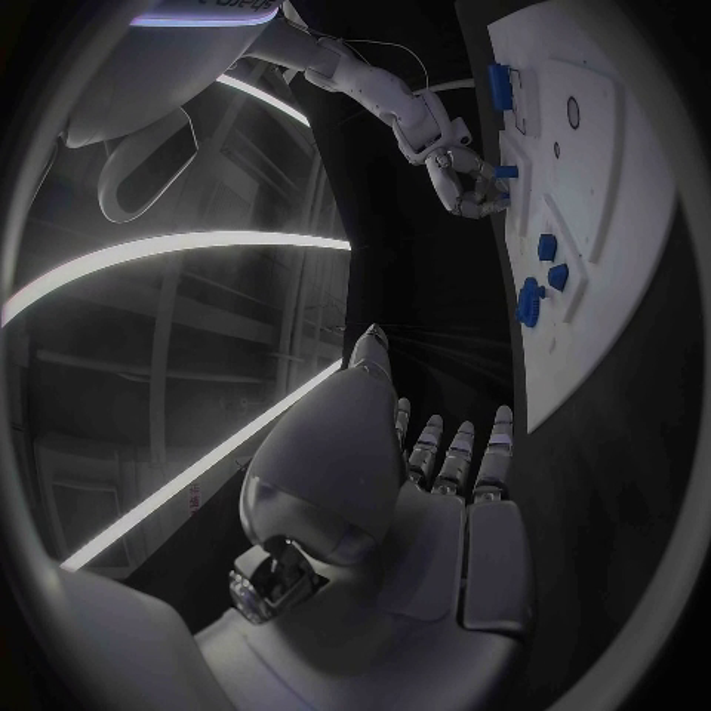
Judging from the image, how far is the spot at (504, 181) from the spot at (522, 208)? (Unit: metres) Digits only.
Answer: 0.080
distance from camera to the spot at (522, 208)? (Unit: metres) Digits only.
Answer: 0.185
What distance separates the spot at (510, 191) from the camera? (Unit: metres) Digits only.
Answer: 0.221
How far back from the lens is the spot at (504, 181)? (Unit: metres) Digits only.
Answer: 0.225
